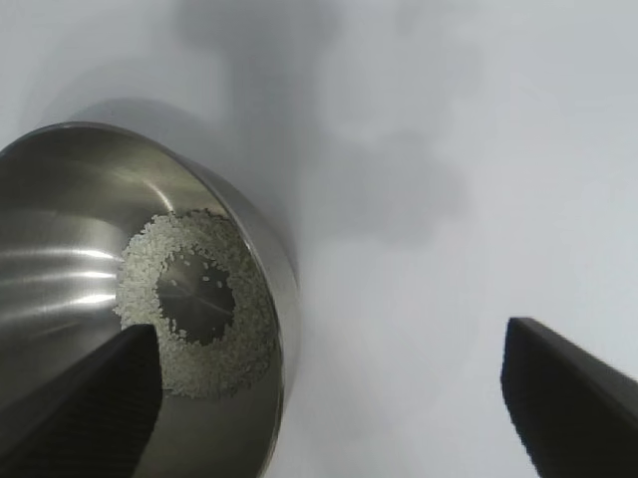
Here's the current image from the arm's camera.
Distance of point column 153, row 350 from the lens in cm? Tell me briefly.
The distance between the lens and point column 153, row 350 is 11.7cm.
Please tell me the depth of point column 454, row 160 as seen from the camera. (in cm) Tell me briefly.
In camera coordinates, point column 454, row 160 has a depth of 28.9cm.
How far apart, point to point, are point column 153, row 350 and point column 454, row 160 in cm? Tell me briefly.
The distance from point column 153, row 350 to point column 454, row 160 is 21.6cm.
I want to know how far point column 335, row 358 is from the camera. (in cm) Tell me briefly.
Relative to the camera, point column 335, row 358 sits at a depth of 31.5cm.
Camera distance of point column 239, row 141 in cm? Tell me briefly.
Along the camera's viewing axis, point column 239, row 141 is 32.8cm out.
How far off is point column 490, row 157 from whoever took this picture in cm? Tell me briefly.
The camera sees point column 490, row 157 at a depth of 28.4cm.
Find the distance between point column 404, row 294 and the camera. (in cm) Tell me briefly.
Point column 404, row 294 lies at roughly 30.1cm from the camera.
